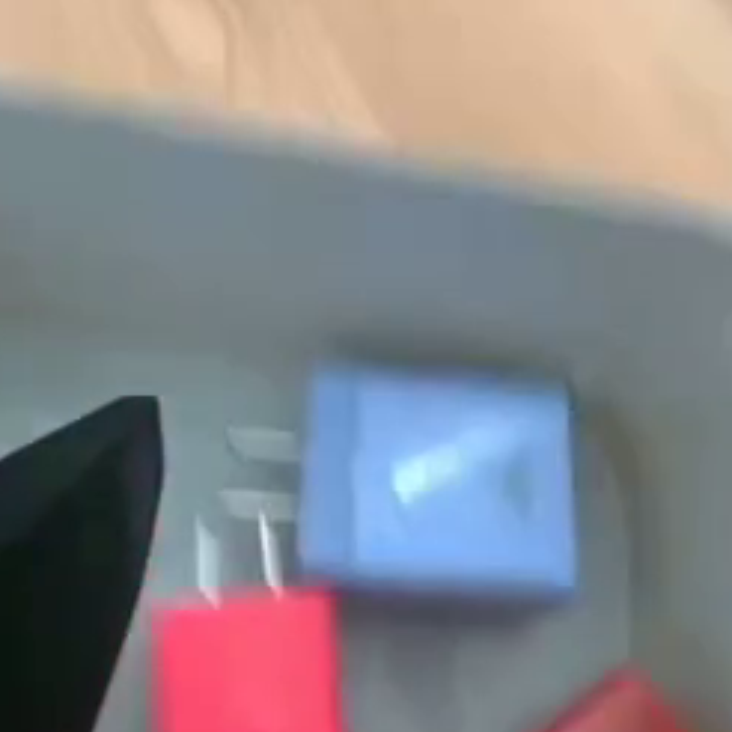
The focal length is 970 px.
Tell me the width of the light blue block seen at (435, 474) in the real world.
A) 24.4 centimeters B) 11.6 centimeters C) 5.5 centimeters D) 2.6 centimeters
C) 5.5 centimeters

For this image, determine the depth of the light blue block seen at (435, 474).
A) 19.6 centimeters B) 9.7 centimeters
A) 19.6 centimeters

